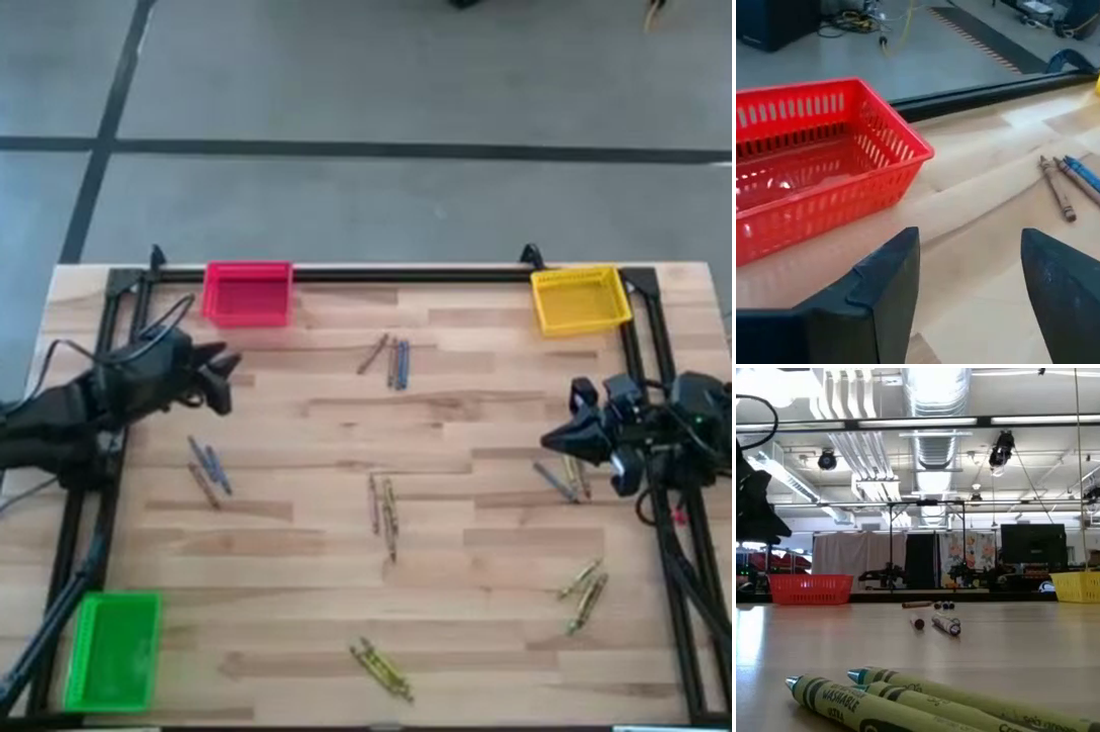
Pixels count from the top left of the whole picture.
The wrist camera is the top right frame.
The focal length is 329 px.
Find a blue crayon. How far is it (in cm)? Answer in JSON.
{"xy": [1099, 187], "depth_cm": 34.3}
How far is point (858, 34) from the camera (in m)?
2.510
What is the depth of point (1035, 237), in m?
0.097
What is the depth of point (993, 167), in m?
0.338
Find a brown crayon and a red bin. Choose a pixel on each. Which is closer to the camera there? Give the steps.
Brown crayon: at (1056, 189), depth: about 33.3 cm
Red bin: at (776, 161), depth: about 26.5 cm
Comparison: 26.5 < 33.3
Answer: red bin
